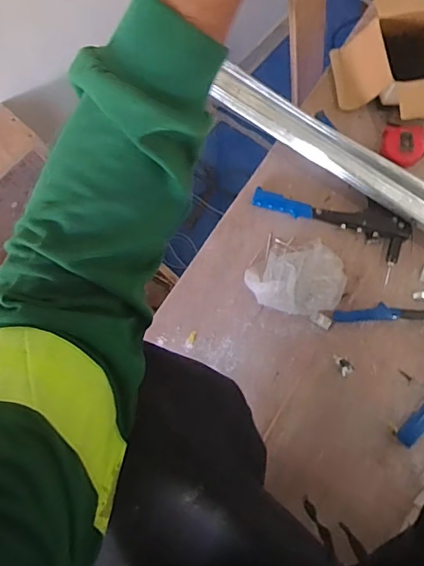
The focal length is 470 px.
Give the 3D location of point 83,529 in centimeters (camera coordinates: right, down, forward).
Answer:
(-6.8, 12.9, 26.1)

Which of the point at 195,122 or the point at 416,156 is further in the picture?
the point at 416,156

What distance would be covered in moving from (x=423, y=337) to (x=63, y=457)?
1.979 feet

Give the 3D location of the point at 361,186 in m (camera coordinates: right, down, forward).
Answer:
(0.227, -0.146, 0.697)

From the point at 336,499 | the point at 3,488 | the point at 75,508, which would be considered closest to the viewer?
the point at 3,488

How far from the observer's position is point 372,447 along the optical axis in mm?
690

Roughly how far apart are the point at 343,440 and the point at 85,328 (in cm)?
52.6

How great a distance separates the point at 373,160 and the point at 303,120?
122mm

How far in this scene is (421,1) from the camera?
694 millimetres

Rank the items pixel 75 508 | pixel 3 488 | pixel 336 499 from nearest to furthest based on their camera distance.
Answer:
pixel 3 488 < pixel 75 508 < pixel 336 499

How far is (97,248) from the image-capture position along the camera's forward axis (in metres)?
0.273

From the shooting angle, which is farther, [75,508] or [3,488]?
[75,508]

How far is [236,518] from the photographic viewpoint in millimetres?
369

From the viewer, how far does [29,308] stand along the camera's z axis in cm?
27.5

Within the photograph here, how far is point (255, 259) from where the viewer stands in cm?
73.7

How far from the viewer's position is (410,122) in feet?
2.362

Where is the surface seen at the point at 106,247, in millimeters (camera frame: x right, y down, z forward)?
(-62, -21, 274)

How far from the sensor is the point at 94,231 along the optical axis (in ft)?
0.886

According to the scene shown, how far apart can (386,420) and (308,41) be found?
2.455 ft

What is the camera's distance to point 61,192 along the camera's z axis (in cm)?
26.5

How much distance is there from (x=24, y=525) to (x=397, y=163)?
0.689m

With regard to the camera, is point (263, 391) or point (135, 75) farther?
point (263, 391)

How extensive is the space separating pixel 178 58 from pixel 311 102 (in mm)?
599
